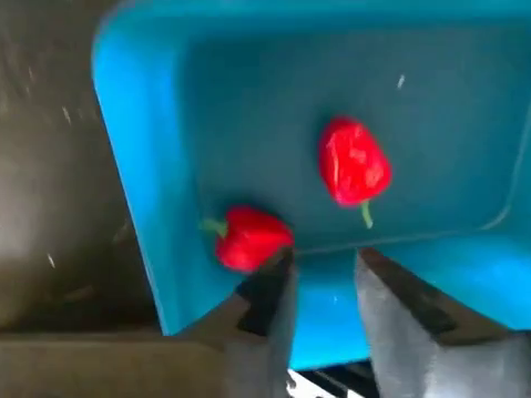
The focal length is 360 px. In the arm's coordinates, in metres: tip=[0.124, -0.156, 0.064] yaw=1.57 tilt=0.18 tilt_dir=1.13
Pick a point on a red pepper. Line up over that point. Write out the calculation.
Red pepper: at (355, 166)
Where the gripper would land: (294, 177)
Offset right in the image ≈ 0.027 m
Offset up in the image ≈ 0.009 m
Image right, in the arm's axes = (cos(yaw), sin(yaw)) = (cos(1.57), sin(1.57)) = (0.001, 1.000)
Image up, in the arm's axes = (-sin(yaw), cos(yaw)) = (-1.000, 0.001)
Move = offset right × image right + offset up × image up = 0.027 × (0.001, 1.000) + 0.009 × (-1.000, 0.001) = (-0.009, 0.027) m
Target = tip + move = (0.124, -0.156) + (-0.009, 0.027) = (0.115, -0.129) m
Distance to move = √((-0.009)² + 0.027²) = 0.028 m
Lined up before moving (within 0.02 m)? 0.028 ≥ 0.02, so no
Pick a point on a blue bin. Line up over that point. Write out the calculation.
Blue bin: at (492, 85)
Where the gripper would land: (294, 177)
Offset right in the image ≈ 0.098 m
Offset up in the image ≈ 0.042 m
Image right, in the arm's axes = (cos(yaw), sin(yaw)) = (cos(1.57), sin(1.57)) = (0.001, 1.000)
Image up, in the arm's axes = (-sin(yaw), cos(yaw)) = (-1.000, 0.001)
Move = offset right × image right + offset up × image up = 0.098 × (0.001, 1.000) + 0.042 × (-1.000, 0.001) = (-0.042, 0.098) m
Target = tip + move = (0.124, -0.156) + (-0.042, 0.098) = (0.082, -0.058) m
Distance to move = √((-0.042)² + 0.098²) = 0.107 m
Lined up before moving (within 0.02 m)? 0.107 ≥ 0.02, so no
